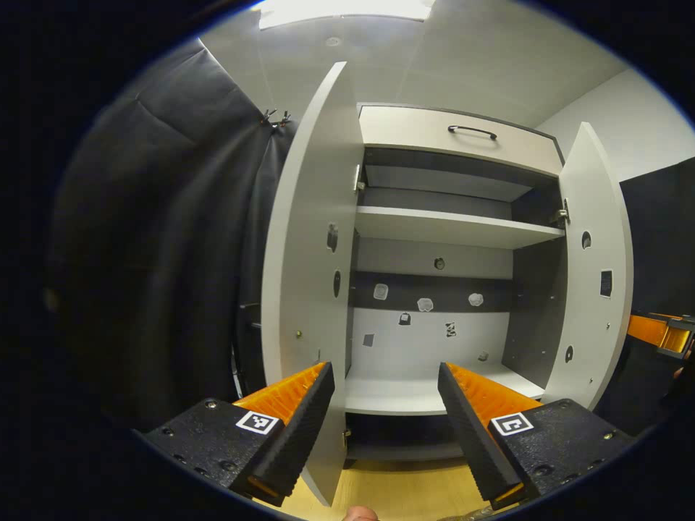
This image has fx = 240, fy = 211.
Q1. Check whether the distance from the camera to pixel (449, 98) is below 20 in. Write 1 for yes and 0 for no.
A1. 0

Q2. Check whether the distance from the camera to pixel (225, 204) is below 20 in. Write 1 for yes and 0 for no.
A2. 0

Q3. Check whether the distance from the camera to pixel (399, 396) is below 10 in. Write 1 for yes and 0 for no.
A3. 0

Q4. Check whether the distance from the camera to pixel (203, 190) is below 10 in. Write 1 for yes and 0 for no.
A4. 0

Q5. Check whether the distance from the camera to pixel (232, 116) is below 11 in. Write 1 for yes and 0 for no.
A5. 0

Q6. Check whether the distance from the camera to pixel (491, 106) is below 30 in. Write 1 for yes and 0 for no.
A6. 0

